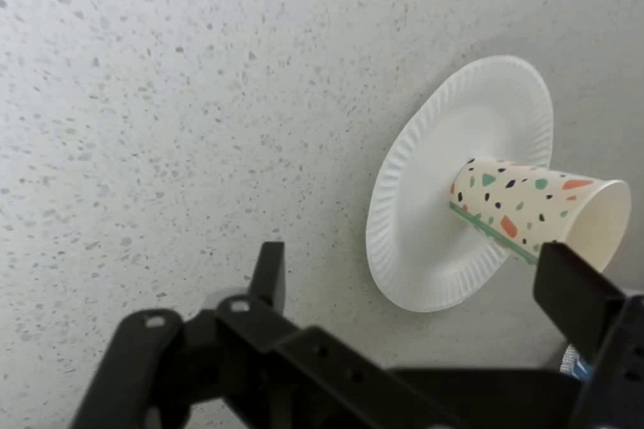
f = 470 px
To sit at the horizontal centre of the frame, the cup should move left.
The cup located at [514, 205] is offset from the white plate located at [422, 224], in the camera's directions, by 5.4 cm right, 1.6 cm up and 5.8 cm back.
